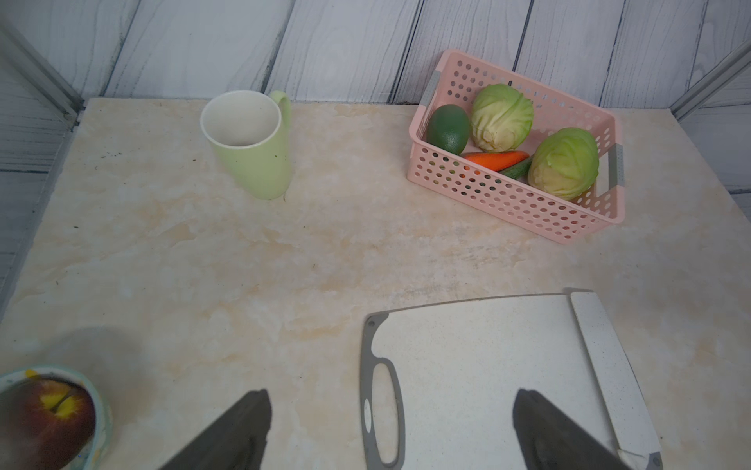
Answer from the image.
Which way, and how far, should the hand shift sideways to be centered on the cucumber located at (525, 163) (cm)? Close to 23 cm right.
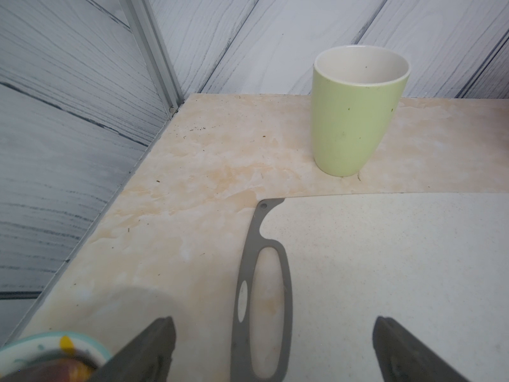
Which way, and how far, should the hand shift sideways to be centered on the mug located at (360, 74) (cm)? Close to 9 cm right.
